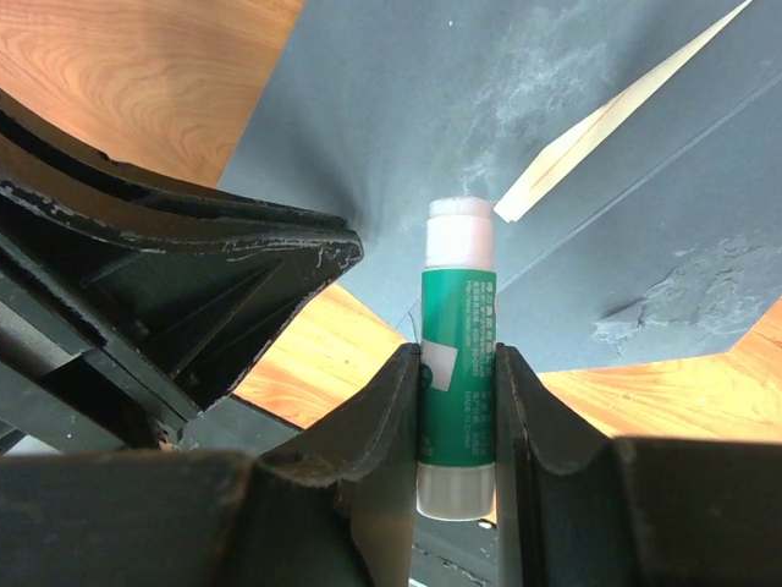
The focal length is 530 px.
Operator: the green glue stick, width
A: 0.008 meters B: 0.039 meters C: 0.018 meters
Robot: C
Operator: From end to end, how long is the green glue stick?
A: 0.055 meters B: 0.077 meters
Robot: B
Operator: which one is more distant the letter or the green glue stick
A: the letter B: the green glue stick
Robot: A
